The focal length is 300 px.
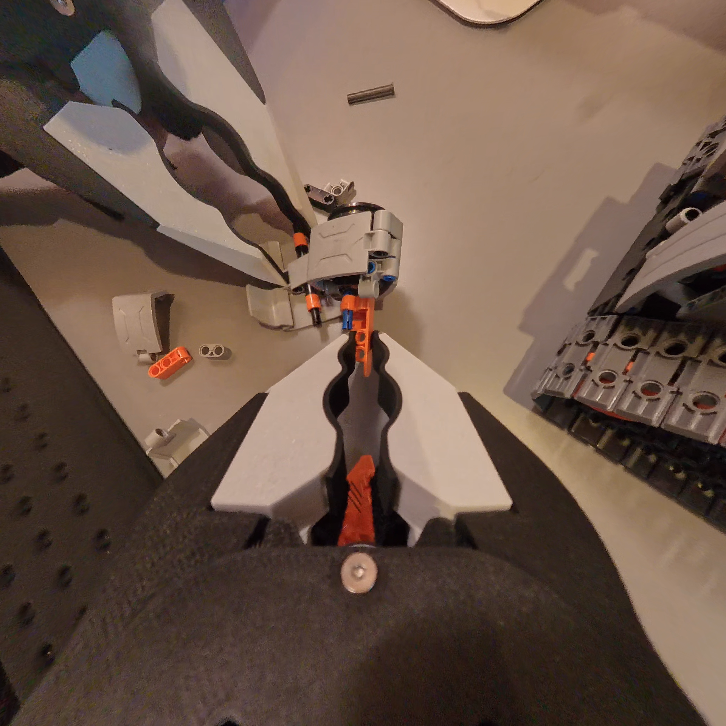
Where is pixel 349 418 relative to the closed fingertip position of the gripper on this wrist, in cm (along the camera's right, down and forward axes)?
(-0.8, 4.4, 1.0)

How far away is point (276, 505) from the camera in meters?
0.063

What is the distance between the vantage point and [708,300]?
0.097 metres

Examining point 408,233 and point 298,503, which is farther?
point 408,233

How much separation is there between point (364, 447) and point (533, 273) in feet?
0.427

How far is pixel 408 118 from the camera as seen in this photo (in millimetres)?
197

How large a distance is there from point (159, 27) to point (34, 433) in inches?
7.73

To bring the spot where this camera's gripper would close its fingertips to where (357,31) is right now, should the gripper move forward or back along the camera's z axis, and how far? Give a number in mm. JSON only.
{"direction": "forward", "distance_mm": 65}

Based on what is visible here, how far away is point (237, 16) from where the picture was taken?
23.8 cm

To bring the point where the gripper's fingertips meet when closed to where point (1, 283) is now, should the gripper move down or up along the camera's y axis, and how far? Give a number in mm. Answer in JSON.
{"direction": "up", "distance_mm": 37}

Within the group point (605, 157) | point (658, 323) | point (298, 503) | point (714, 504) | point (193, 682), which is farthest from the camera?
point (605, 157)

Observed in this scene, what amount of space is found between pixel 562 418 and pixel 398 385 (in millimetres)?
98

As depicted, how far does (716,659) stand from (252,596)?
19.4cm

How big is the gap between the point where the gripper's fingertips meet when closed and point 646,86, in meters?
0.223

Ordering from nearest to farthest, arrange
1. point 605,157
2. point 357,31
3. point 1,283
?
point 605,157 → point 1,283 → point 357,31

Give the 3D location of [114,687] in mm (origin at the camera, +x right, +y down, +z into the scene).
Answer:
(-31, 41, 38)

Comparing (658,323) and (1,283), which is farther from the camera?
(1,283)

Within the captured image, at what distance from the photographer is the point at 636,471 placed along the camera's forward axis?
0.137 m

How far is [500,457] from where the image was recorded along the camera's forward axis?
7.4 centimetres

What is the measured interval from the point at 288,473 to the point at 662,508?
0.168m

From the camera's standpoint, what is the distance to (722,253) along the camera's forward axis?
7.4 centimetres

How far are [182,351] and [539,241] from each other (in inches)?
8.32

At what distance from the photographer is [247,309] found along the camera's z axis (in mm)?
184

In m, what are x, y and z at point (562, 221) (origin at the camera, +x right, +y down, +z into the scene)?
(0.111, -0.079, 0.169)

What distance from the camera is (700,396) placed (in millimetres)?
89

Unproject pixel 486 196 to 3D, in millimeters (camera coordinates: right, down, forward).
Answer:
(72, -98, 178)

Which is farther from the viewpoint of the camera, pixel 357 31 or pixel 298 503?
pixel 357 31
